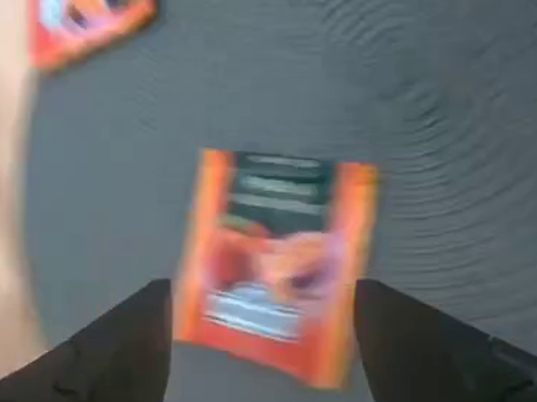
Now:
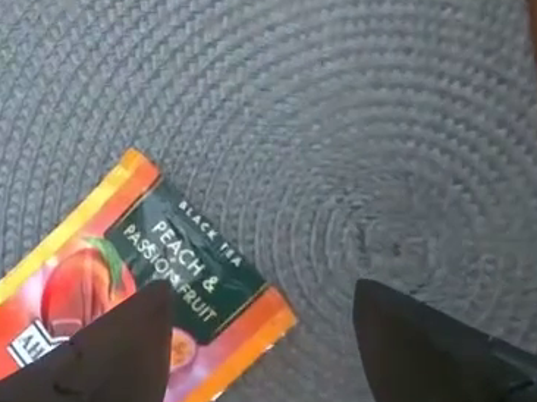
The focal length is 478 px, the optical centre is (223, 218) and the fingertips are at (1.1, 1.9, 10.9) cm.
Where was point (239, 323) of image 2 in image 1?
[340, 199]
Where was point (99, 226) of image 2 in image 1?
[217, 210]
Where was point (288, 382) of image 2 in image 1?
[404, 207]
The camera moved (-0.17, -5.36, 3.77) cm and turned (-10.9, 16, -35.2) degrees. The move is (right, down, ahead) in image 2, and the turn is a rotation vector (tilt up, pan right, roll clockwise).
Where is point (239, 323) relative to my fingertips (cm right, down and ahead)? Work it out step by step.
Match in image 1: (340, 199)
Lens distortion: small
With the camera's turn undone = (340, 199) rotated by (10.9, -16, 35.2) degrees = (230, 144)
Shift in y = 144 − 323 = -179 px
Pixels from centre = 144 − 218 = -74 px
Depth = (focal length × move down − pixels from centre × move ahead) ÷ shift = (478 × (-5.36) − (-74) × 3.77) ÷ (-179) = (-2562.08 − (-278.98)) ÷ (-179) = -2283.1 ÷ (-179) = 12.8 cm
Right of the camera = (x − centre x) × depth ÷ focal length = (239 − 223) × 12.8 ÷ 478 = 0.4 cm
Down from the camera = (y − centre y) × depth ÷ focal length = (323 − 218) × 12.8 ÷ 478 = 2.8 cm
From the fingertips = (right, down, depth) − fingertips = (0.4, 2.8, 12.8) − (1.1, 1.9, 10.9) = (-0.7, 0.9, 1.9) cm
Would the fingertips close on that exact spot? maybe
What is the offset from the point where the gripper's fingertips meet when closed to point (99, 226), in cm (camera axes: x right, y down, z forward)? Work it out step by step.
Match in image 1: (217, 210)
Lens distortion: small
With the camera's turn undone = (217, 210) rotated by (10.9, -16, 35.2) degrees = (121, 77)
Shift in y = 77 − 226 = -149 px
Pixels from centre = 77 − 218 = -141 px
Depth = (focal length × move down − pixels from centre × move ahead) ÷ shift = (478 × (-5.36) − (-141) × 3.77) ÷ (-149) = (-2562.08 − (-531.57)) ÷ (-149) = -2030.51 ÷ (-149) = 13.6 cm
Right of the camera = (x − centre x) × depth ÷ focal length = (99 − 223) × 13.6 ÷ 478 = -3.5 cm
Down from the camera = (y − centre y) × depth ÷ focal length = (226 − 218) × 13.6 ÷ 478 = 0.2 cm
From the fingertips = (right, down, depth) − fingertips = (-3.5, 0.2, 13.6) − (1.1, 1.9, 10.9) = (-4.6, -1.7, 2.7) cm
Would the fingertips close on that exact spot? no
